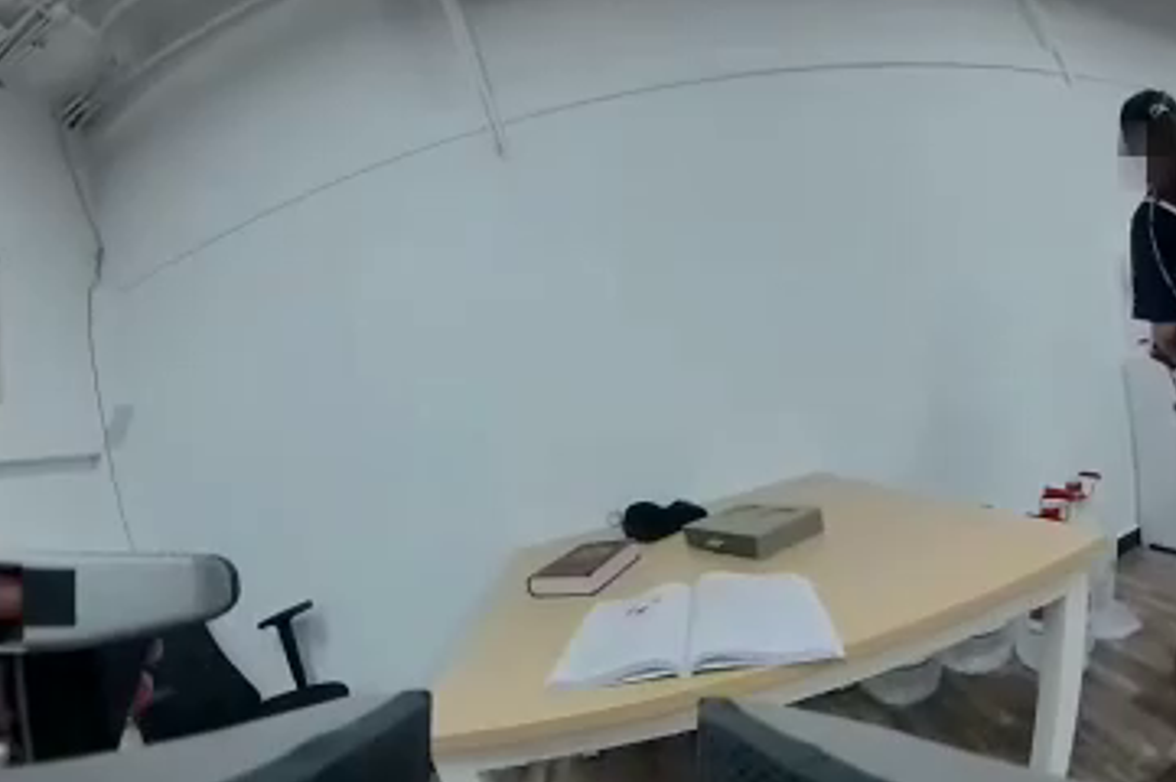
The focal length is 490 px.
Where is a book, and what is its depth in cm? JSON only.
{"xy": [675, 630], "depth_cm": 64.4}
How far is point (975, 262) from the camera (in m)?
1.398
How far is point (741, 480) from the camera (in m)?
1.492
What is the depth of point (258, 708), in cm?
147.8
